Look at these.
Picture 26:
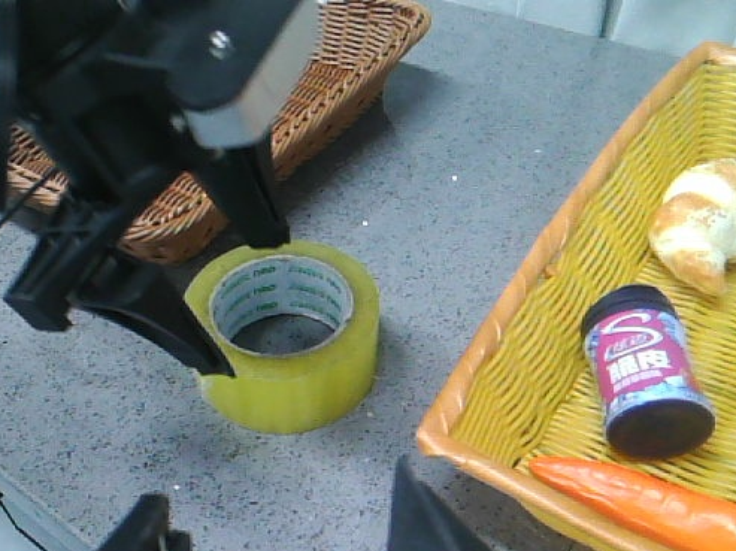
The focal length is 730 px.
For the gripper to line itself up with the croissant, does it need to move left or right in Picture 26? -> Right
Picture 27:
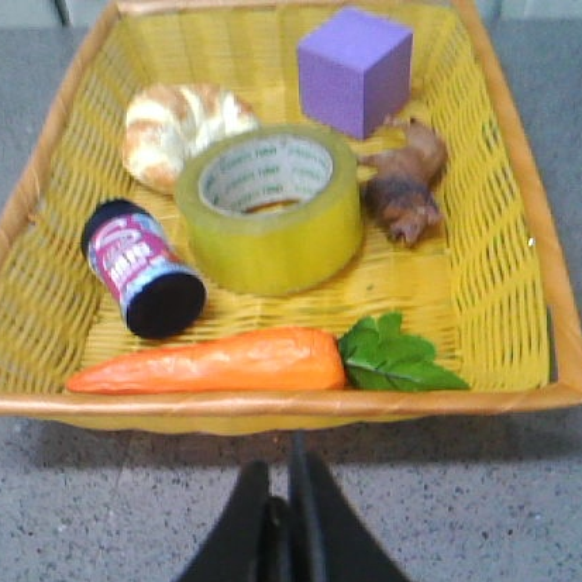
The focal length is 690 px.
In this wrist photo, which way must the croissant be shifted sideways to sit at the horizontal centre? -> Right
